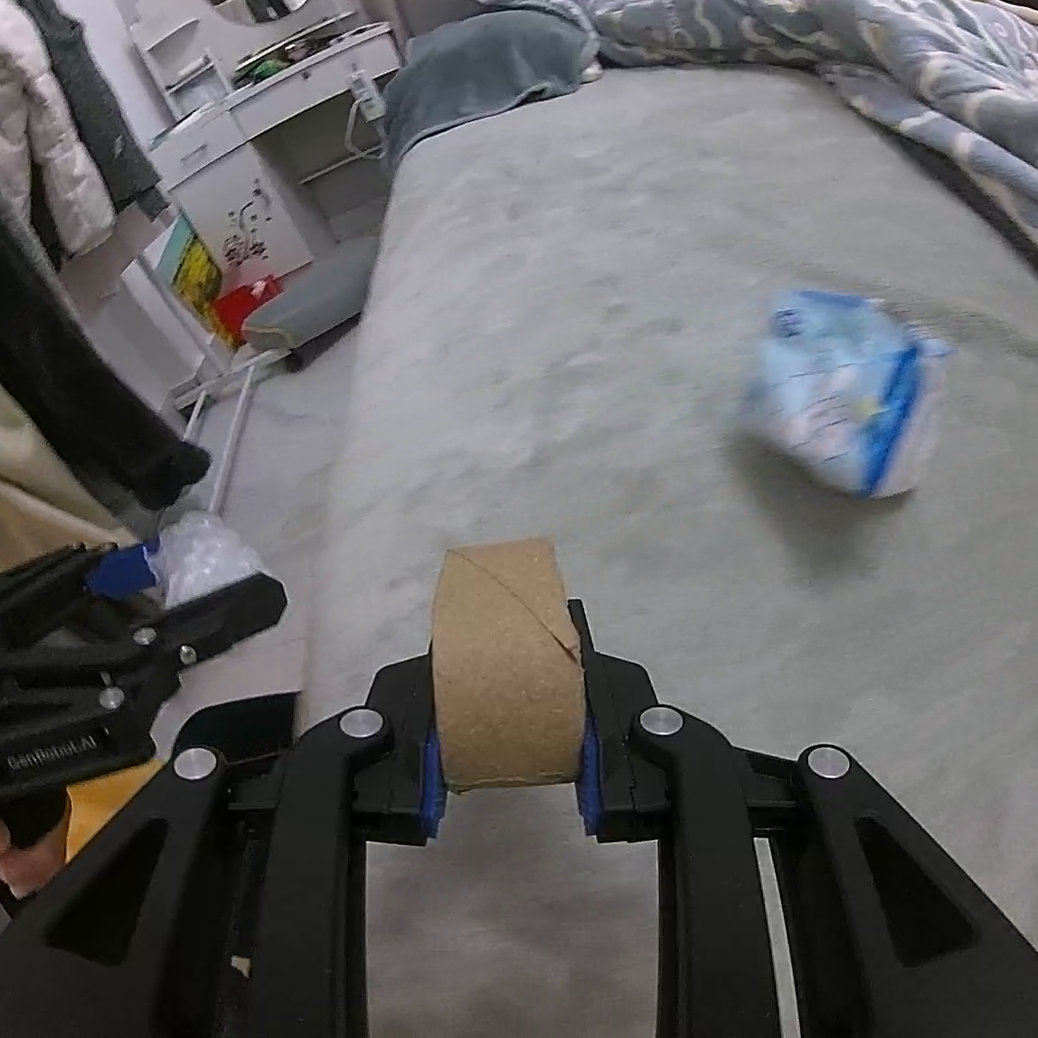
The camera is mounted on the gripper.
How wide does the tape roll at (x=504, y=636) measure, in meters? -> 0.023 meters.
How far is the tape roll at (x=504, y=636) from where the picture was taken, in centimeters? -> 8.4 centimeters.
